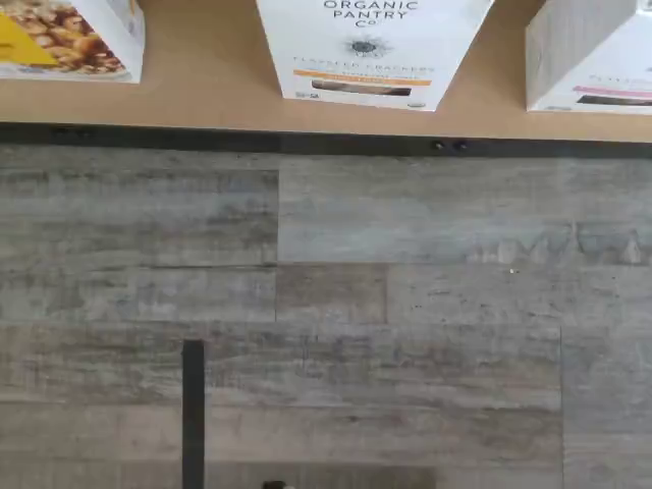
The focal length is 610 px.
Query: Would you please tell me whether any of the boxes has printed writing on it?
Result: Yes, there is printed writing.
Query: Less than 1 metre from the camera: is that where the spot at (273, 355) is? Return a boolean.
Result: True
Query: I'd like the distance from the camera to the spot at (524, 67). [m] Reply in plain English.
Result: 0.481 metres.
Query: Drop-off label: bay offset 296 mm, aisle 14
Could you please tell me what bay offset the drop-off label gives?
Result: The label gives a bay offset of 296 mm.
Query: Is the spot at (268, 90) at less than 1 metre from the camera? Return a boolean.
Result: True
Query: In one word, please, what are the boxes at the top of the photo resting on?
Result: Shelf
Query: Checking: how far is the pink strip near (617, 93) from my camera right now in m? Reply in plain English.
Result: I'd say 0.424 metres.
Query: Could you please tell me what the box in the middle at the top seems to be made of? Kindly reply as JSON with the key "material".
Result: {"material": "cardboard"}
